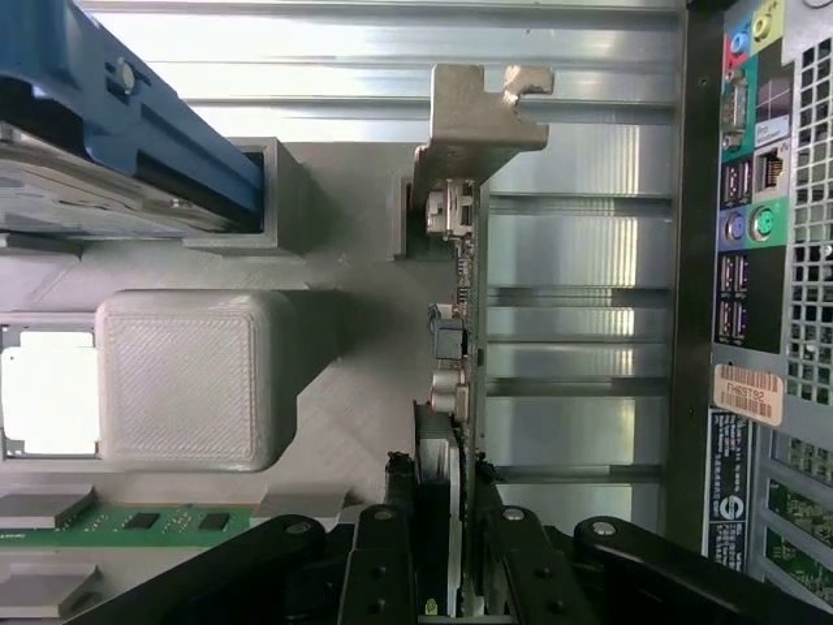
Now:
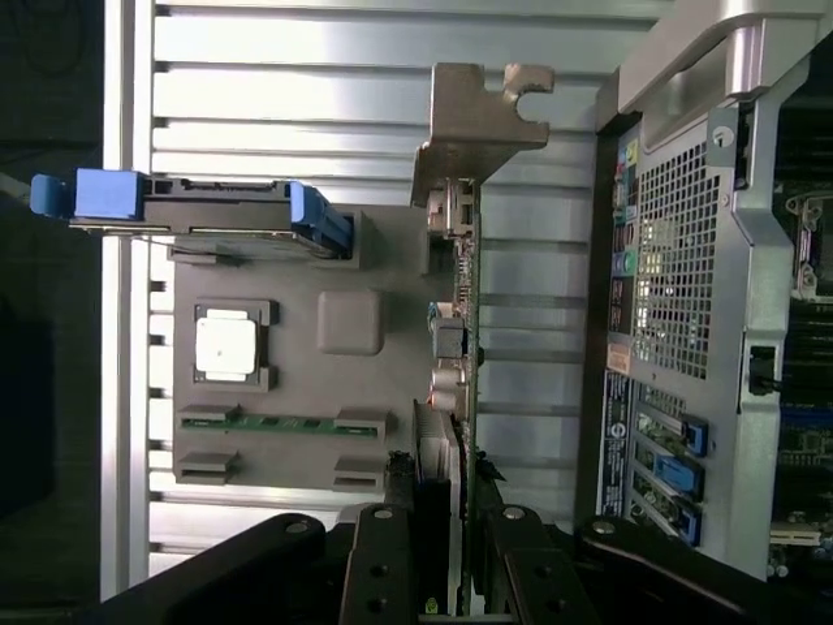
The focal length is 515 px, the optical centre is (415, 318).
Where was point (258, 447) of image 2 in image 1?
[131, 558]
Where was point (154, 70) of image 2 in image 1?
out of view
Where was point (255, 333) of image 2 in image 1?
[108, 371]
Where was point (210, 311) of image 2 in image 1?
[26, 336]
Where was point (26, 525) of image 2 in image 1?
out of view
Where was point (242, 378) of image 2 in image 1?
[90, 448]
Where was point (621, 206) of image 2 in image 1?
[740, 127]
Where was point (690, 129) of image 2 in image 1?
out of view
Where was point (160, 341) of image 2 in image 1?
out of view
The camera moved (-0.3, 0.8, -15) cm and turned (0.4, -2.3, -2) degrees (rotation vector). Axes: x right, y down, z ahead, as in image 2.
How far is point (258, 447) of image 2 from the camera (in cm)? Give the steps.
Match in image 1: (131, 558)
Lens distortion: small
With the camera's turn undone = (131, 558) rotated by (-0.4, 2.3, 2) degrees = (149, 548)
Shift in x = 149 - 258 = -109 px
Pixels from centre = 149 - 415 = -266 px
Depth = (focal length * move right - pixels from centre * move ahead) / shift = (515 * (-0.3) - (-266) * (-15)) / (-109) = (-154.5 - 3990) / (-109) = -4144.5 / (-109) = 38.0 cm
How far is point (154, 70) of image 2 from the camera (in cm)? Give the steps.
Match in image 1: out of view, so can't triangulate
Estimated depth ≈ 37.2 cm
